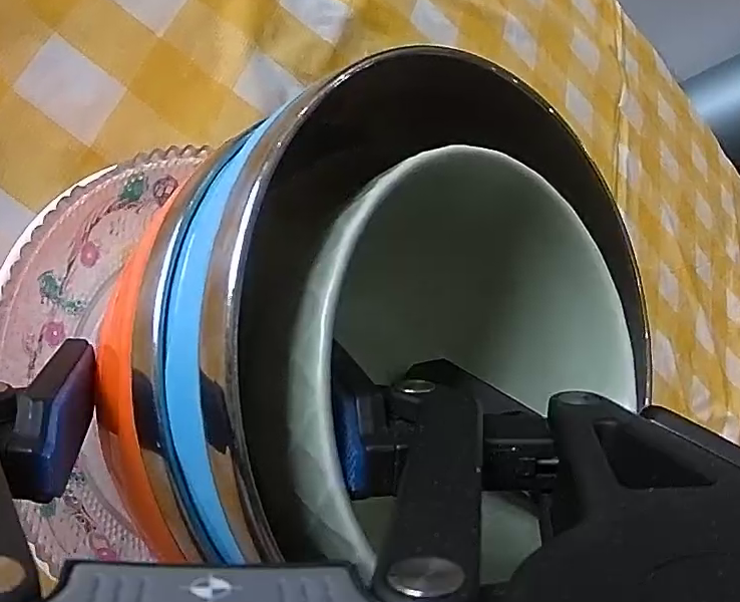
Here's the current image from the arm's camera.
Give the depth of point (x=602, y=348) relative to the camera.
176 mm.
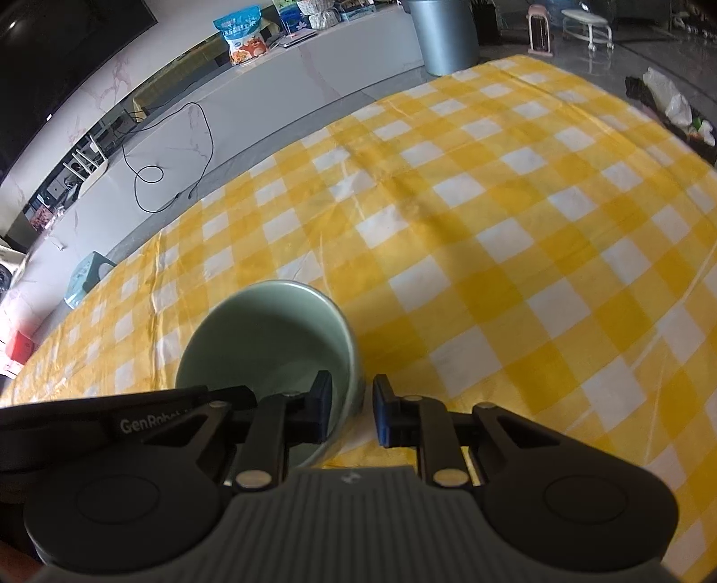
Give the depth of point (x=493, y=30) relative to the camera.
1065 mm.
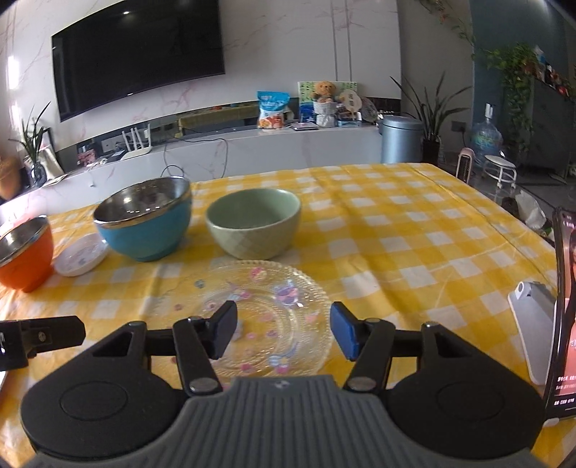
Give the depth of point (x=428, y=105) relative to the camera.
1424 mm.
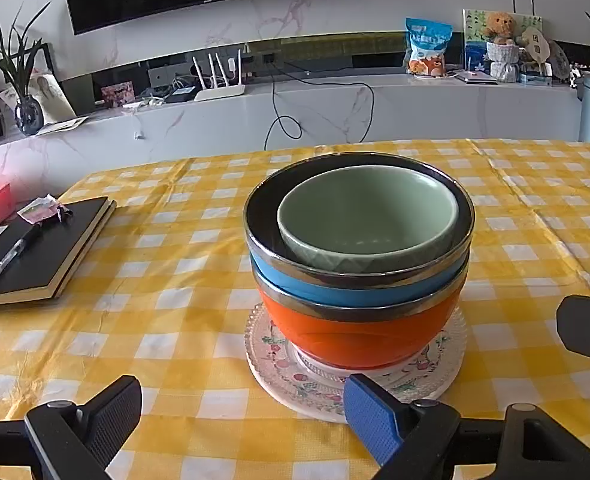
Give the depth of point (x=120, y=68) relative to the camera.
1808 mm.
